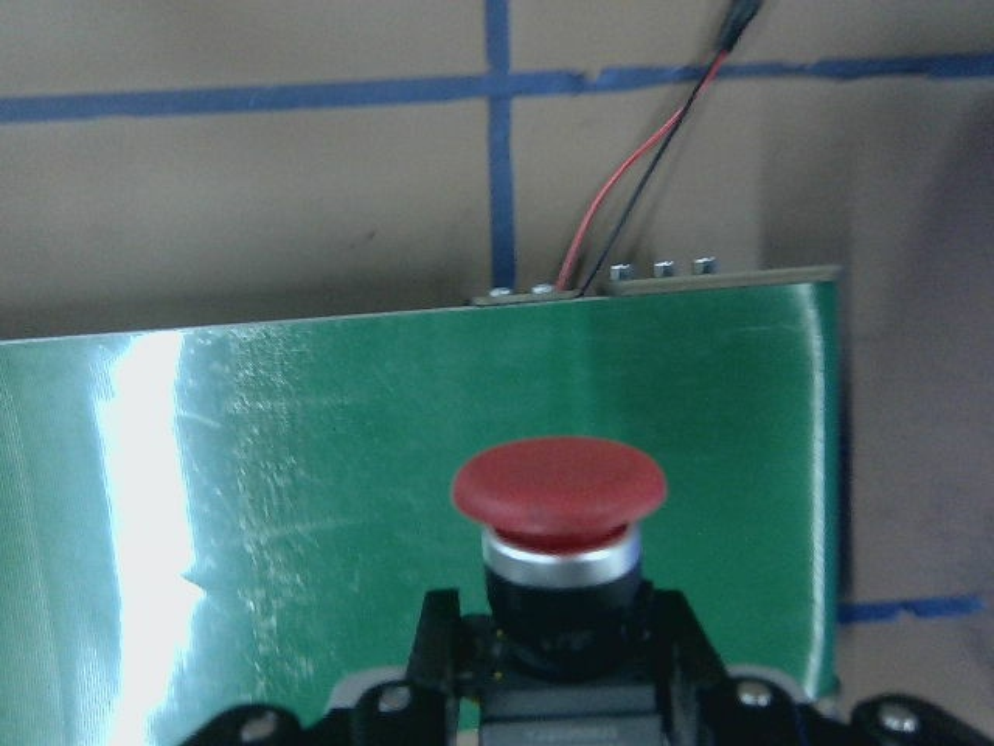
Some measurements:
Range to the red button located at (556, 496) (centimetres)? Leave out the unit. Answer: 13.3
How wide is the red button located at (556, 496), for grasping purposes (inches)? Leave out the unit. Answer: 1.6
